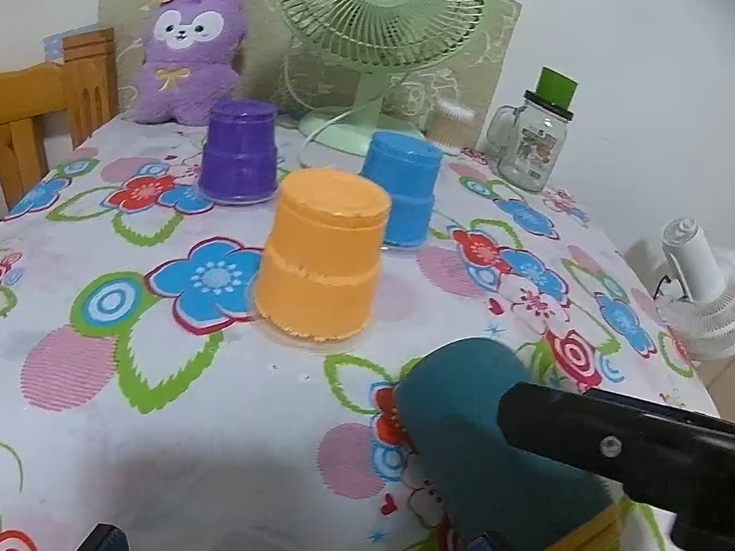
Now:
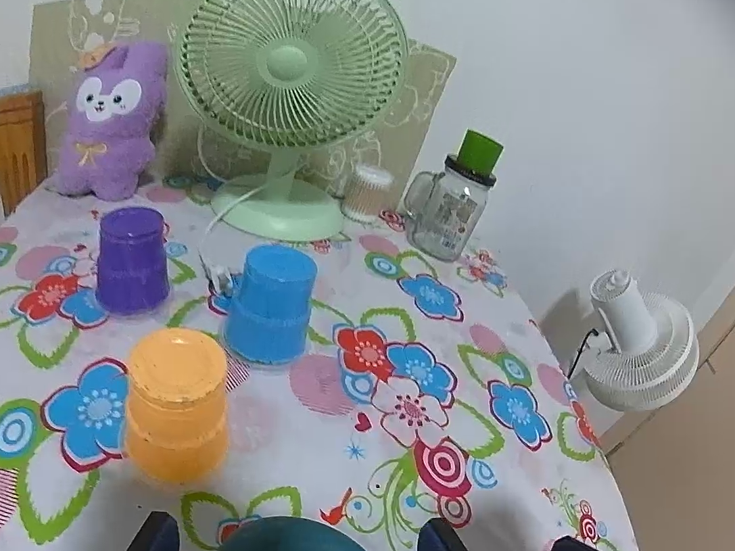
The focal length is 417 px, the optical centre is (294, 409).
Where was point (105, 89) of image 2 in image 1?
[185, 20]
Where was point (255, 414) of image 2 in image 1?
[390, 288]
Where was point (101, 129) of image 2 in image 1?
[184, 55]
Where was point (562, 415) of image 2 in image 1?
[660, 334]
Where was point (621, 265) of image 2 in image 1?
[686, 216]
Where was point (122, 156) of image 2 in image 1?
[206, 80]
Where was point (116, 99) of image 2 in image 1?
[198, 28]
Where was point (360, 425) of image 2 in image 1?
[493, 309]
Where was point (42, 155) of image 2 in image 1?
[114, 92]
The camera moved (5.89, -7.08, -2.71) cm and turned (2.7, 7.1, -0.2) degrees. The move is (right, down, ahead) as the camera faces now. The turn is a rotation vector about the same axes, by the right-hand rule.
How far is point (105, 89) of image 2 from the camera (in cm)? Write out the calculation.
In image 1: (185, 20)
Lens distortion: too large to triangulate
Estimated depth ≈ 35.7 cm
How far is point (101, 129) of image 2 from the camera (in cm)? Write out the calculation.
In image 1: (184, 55)
Lens distortion: too large to triangulate
Estimated depth ≈ 37.9 cm
